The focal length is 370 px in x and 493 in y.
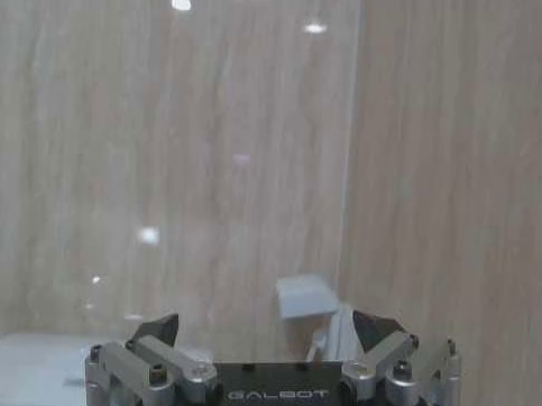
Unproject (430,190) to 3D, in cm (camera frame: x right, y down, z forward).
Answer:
(22.8, -1.4, 53.6)

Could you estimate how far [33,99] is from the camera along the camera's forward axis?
2.549 feet

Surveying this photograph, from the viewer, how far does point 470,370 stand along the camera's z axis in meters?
0.42

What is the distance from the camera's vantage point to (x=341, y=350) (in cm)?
70.2

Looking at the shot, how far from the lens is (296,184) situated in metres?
0.84

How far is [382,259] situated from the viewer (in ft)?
2.14

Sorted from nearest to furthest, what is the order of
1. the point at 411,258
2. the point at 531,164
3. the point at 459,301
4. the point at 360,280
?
the point at 531,164, the point at 459,301, the point at 411,258, the point at 360,280

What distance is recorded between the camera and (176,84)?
805mm

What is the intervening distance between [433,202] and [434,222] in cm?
2.3

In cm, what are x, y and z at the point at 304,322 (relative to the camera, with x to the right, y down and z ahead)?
(7.7, 20.7, 84.8)

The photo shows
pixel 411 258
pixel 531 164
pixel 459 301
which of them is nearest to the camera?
pixel 531 164

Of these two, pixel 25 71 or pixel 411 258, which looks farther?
pixel 25 71

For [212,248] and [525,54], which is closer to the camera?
[525,54]

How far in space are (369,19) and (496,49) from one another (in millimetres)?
412

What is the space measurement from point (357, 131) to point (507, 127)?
418 millimetres

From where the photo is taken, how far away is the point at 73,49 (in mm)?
784

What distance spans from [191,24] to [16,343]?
1.988 feet

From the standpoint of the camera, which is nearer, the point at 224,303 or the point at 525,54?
the point at 525,54

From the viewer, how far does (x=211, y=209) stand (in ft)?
2.69

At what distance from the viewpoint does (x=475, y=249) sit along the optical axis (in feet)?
1.42

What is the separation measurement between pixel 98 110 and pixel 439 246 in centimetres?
70.0

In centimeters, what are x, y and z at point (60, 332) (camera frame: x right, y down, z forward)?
(-47.5, 21.9, 79.3)

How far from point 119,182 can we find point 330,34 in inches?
21.17
